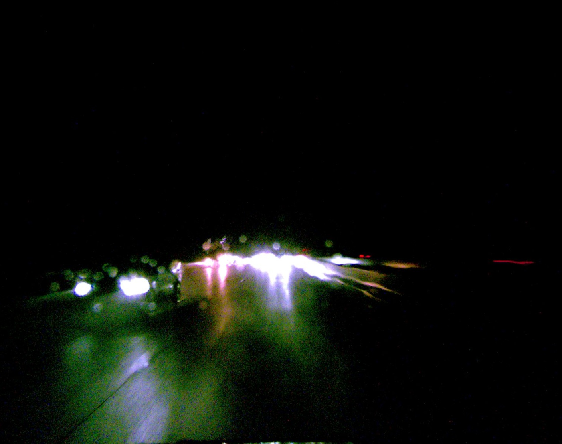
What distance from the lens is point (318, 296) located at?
43.1 feet

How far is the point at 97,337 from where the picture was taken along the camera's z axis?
7596mm

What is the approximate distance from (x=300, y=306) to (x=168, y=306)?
4309 millimetres

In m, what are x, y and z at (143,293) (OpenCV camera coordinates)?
(-3.37, 1.73, 8.66)

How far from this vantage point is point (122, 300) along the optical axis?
8381mm

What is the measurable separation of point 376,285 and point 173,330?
6.55 m

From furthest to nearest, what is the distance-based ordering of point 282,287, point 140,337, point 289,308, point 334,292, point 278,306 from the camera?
point 282,287 → point 334,292 → point 278,306 → point 289,308 → point 140,337

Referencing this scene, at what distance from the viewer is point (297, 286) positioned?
1741 cm

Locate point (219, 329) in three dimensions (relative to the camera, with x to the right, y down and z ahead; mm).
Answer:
(-1365, 2375, 7830)

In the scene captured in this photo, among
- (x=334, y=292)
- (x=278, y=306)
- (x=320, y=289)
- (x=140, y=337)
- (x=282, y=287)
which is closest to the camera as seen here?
(x=140, y=337)

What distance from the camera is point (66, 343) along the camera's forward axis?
22.8 feet

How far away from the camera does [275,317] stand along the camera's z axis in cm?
918

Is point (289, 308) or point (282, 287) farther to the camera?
point (282, 287)

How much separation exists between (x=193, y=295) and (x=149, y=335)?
7537mm

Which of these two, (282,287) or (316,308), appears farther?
(282,287)

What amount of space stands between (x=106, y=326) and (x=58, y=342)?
52.7 inches

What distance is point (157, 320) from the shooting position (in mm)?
9040

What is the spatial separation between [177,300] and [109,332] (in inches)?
128

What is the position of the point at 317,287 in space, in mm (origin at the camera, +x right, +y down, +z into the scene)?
(1706, 3040, 16931)

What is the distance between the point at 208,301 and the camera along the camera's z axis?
1266cm

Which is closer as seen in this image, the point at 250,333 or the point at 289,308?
the point at 250,333

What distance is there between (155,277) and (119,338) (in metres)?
2.50

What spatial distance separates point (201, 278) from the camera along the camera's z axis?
2442 cm
